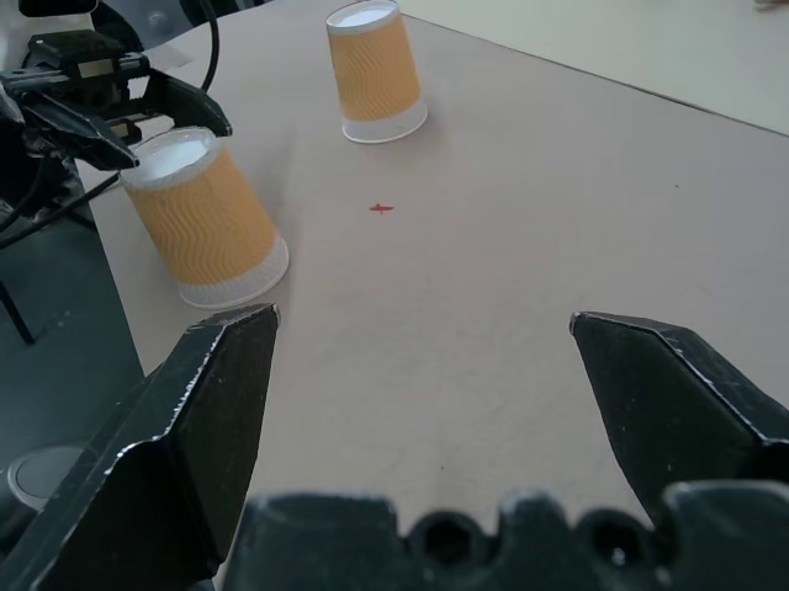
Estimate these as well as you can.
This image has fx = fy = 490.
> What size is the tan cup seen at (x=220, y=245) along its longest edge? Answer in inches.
4.0
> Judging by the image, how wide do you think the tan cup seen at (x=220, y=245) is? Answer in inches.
2.4
